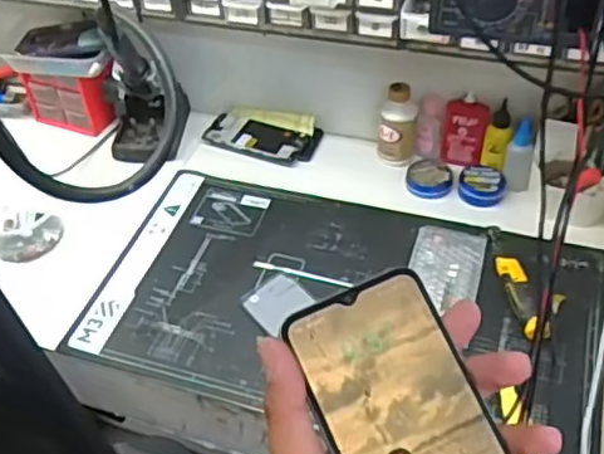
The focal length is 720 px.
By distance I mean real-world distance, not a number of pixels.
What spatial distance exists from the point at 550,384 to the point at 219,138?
56.3 centimetres

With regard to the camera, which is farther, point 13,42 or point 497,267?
point 13,42

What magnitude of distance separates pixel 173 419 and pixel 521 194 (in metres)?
0.523

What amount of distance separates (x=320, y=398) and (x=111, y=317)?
58.3 centimetres

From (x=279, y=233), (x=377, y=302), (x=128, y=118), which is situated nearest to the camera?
(x=377, y=302)

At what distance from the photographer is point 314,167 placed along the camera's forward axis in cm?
102.6

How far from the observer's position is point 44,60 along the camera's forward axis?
1.007 metres

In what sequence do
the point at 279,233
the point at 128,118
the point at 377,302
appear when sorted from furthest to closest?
the point at 128,118
the point at 279,233
the point at 377,302

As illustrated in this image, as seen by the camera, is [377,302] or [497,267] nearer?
[377,302]

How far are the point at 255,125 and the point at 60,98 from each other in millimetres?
302

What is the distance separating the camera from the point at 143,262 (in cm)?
91.4

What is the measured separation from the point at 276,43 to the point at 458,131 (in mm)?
288

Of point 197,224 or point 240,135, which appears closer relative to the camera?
point 197,224

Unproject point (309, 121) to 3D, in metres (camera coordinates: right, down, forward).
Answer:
(0.011, -0.155, 1.055)

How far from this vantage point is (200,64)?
1081 mm

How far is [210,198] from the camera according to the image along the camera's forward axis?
98.9cm

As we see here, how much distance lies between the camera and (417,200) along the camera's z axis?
98.0cm

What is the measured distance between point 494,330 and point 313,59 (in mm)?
456

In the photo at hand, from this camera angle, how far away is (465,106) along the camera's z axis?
95.3 centimetres

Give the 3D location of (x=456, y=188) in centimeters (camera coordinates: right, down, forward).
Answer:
(20.7, -5.2, 97.3)

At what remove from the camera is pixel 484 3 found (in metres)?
0.530

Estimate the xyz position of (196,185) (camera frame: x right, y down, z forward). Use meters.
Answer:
(-0.149, -0.058, 1.009)

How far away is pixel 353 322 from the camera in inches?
13.55
